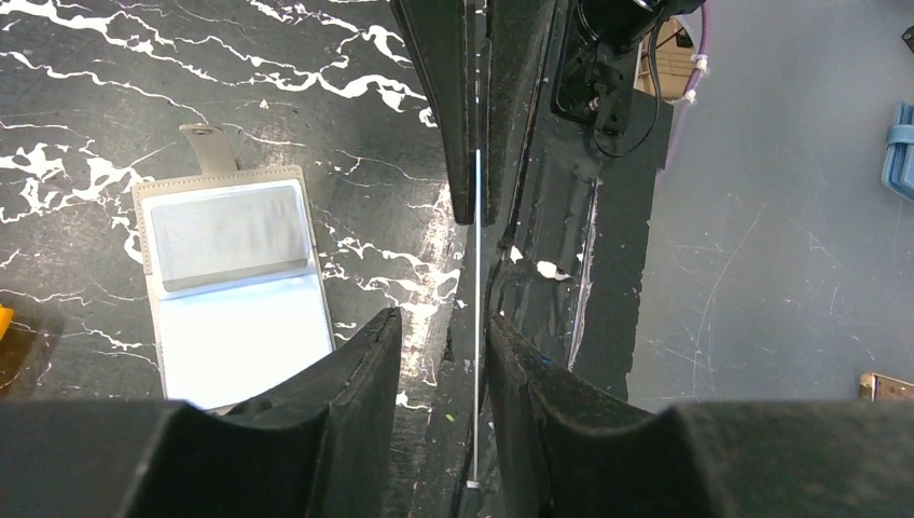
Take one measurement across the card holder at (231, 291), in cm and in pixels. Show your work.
True size ≈ 10.5 cm
Edge pixels: (144, 276), (316, 247)
Size in pixels = √((316 - 144)² + (276 - 247)²) = 174 px
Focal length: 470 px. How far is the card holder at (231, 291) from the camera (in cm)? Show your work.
Distance = focal length · true size / size in pixels = 470 · 10.5 / 174 = 28.4 cm
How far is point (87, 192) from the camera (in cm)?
28.4
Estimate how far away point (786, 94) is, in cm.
46.6
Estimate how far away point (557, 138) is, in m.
0.39
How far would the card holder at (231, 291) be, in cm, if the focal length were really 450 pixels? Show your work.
Distance = focal length · true size / size in pixels = 450 · 10.5 / 174 = 27.2 cm
